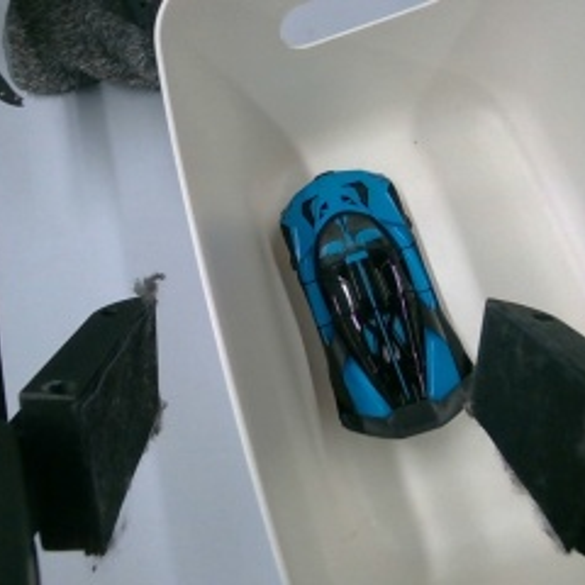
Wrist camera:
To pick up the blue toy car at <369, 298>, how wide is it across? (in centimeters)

I'd say 6.2 cm.

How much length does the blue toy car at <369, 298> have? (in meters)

That's around 0.147 m.

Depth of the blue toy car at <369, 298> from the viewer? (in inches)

It's roughly 10.4 in from the lens.

